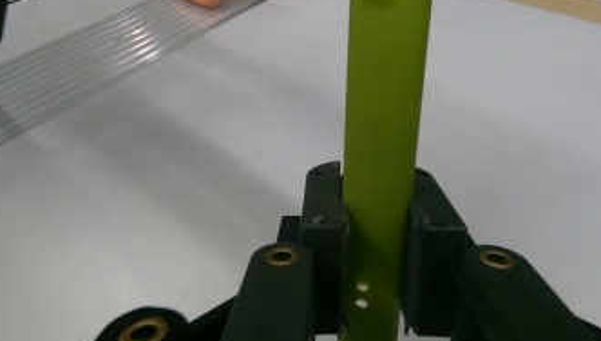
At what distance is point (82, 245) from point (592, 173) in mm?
264

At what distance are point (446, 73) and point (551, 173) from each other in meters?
0.100

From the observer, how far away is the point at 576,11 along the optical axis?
342 millimetres

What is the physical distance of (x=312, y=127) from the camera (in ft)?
0.791

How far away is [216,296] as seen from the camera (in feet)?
0.578

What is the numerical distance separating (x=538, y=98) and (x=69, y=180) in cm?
28.7

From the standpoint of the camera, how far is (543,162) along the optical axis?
204 millimetres

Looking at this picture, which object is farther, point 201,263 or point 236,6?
point 236,6

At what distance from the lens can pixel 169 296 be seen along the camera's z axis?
179 millimetres

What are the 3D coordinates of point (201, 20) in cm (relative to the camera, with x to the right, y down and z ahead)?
(-8.5, -12.9, 34.4)

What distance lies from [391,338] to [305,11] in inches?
12.11

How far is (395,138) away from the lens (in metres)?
0.076

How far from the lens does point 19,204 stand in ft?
0.738

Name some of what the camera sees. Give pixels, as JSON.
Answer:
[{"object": "clear ribbed plastic rack", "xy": [80, 60]}]

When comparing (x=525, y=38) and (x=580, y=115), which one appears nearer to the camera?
(x=580, y=115)

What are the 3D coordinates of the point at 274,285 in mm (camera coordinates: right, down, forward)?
(-4, 18, 63)

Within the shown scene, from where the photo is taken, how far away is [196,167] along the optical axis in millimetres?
229

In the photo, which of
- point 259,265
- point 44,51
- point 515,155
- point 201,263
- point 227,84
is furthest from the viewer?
point 44,51
